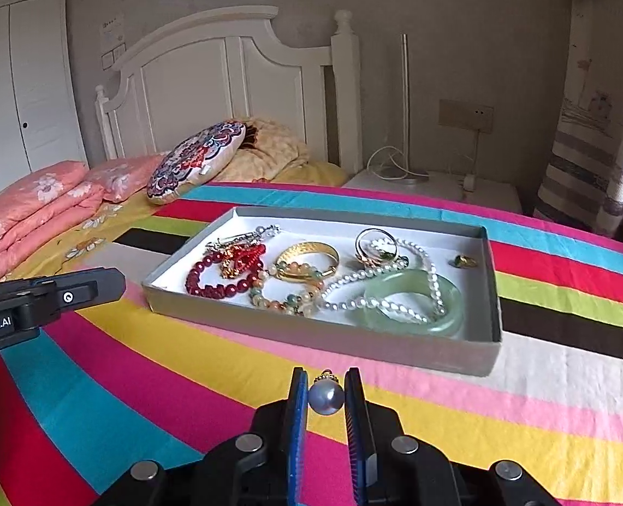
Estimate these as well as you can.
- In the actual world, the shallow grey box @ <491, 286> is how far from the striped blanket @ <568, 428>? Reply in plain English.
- 12.5 cm or so.
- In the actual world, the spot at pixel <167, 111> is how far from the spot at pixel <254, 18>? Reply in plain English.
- 63.4 cm or so.
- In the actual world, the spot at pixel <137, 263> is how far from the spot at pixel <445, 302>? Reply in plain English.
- 34.9 cm or so.
